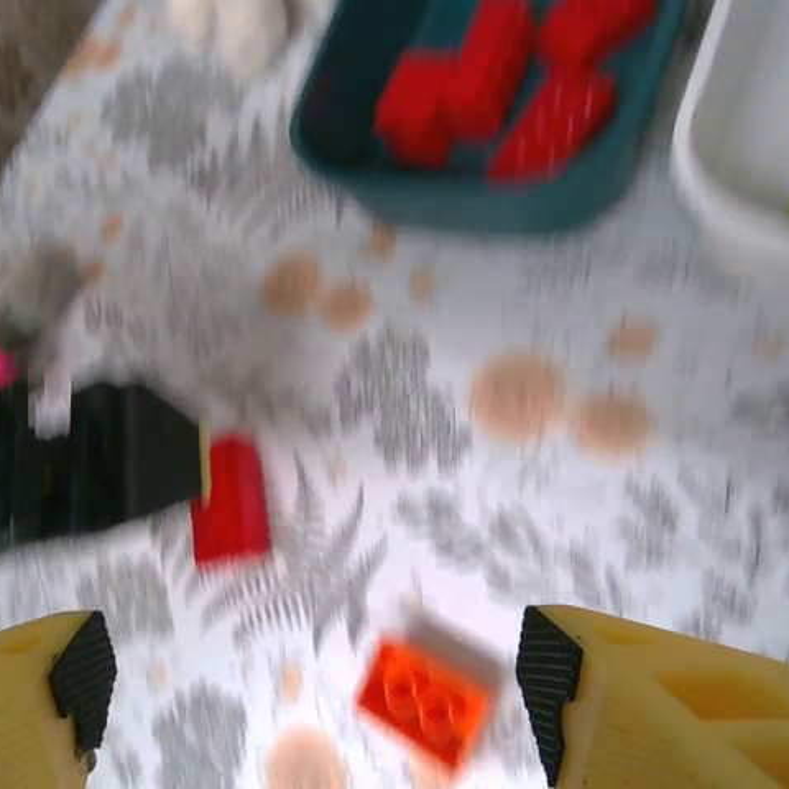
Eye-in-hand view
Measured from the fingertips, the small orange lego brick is 18.2 centimetres away.
